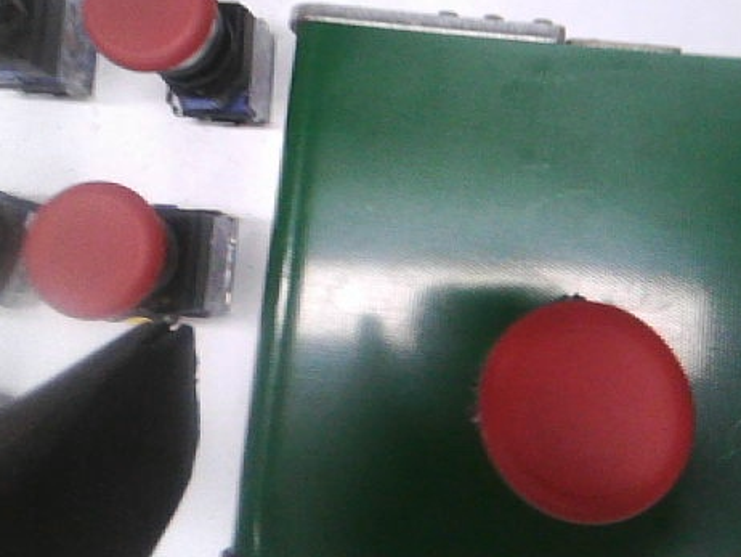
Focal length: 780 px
Question: Give your best guess for how wide the red button is.
Answer: Probably around 3.6 centimeters.

Question: If I drew a straight line from the red button at pixel column 587, row 408 to the green belt at pixel column 605, row 162, how long would it be?
Answer: approx 10.2 centimeters

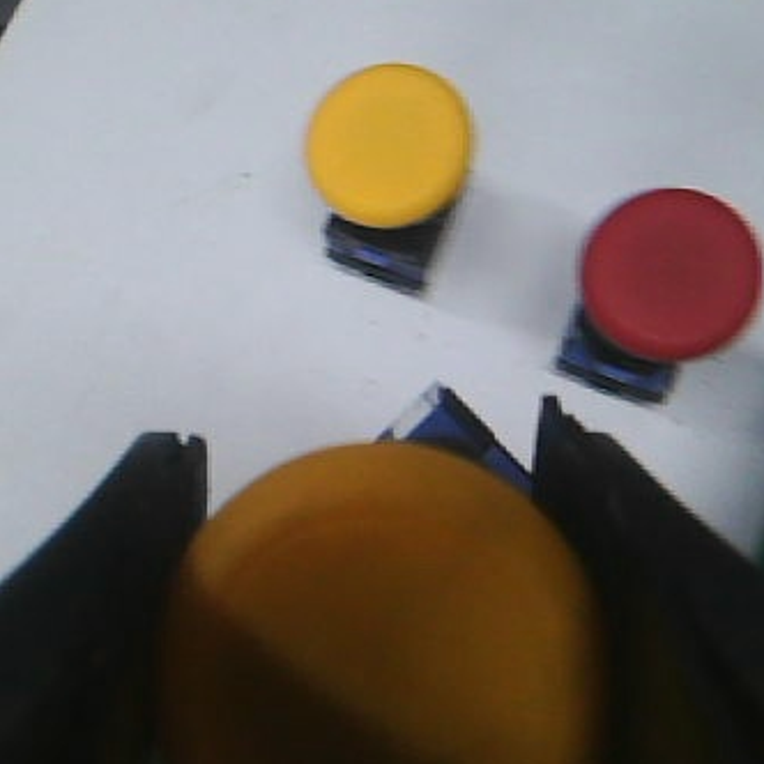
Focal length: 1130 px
Question: If I drew a straight line from the red button at pixel column 666, row 277 to the yellow button at pixel column 385, row 656, how long would it be?
Answer: approx 15.7 centimeters

